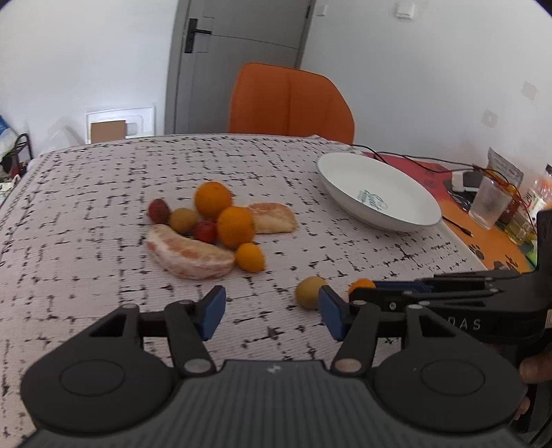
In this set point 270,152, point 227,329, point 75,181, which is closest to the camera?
point 227,329

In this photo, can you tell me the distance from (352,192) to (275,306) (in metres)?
0.24

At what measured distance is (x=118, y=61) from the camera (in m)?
1.07

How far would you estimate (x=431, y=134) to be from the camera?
0.82m

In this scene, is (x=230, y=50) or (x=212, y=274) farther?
(x=230, y=50)

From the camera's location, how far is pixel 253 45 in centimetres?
133.6

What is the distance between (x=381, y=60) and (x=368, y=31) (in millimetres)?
214

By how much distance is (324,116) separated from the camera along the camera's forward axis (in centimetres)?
84.0

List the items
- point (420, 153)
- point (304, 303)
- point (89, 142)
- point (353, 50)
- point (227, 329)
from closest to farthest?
point (227, 329)
point (304, 303)
point (420, 153)
point (353, 50)
point (89, 142)

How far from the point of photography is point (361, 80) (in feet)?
3.60

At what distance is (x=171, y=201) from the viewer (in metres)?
0.27

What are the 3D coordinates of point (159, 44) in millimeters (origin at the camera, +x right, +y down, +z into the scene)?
(-680, -1103, 1119)

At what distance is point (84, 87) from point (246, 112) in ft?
4.17

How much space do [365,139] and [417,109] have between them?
342mm

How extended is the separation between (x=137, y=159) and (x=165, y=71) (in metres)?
1.32

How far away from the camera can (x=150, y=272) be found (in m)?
0.20

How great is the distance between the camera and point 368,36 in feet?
3.15

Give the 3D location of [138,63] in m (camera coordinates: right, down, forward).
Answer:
(-0.810, -1.001, 1.138)

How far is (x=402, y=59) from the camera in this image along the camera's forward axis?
0.84 metres

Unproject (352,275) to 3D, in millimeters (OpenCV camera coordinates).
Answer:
(78, 44, 242)

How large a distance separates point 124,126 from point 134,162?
130.9cm

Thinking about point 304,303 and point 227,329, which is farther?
point 304,303

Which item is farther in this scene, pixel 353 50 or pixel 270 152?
pixel 353 50
